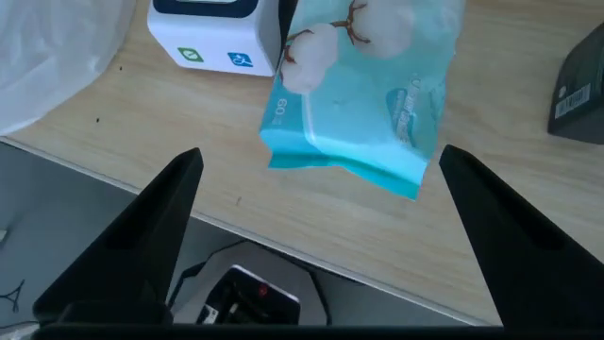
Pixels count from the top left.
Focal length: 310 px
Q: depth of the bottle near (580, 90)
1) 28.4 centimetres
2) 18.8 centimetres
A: 2
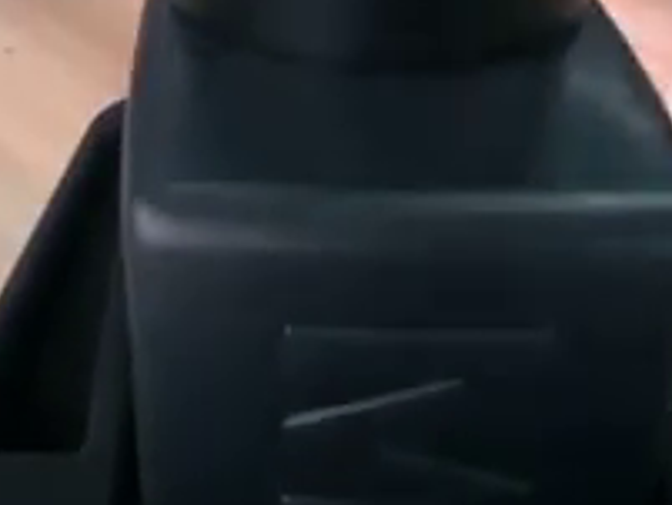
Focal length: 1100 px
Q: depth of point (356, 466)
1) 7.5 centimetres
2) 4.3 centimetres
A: 1
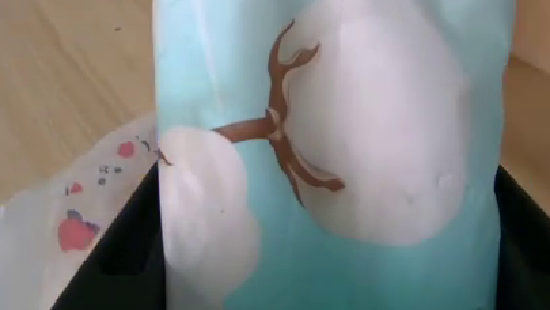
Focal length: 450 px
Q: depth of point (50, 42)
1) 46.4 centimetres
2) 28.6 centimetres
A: 1
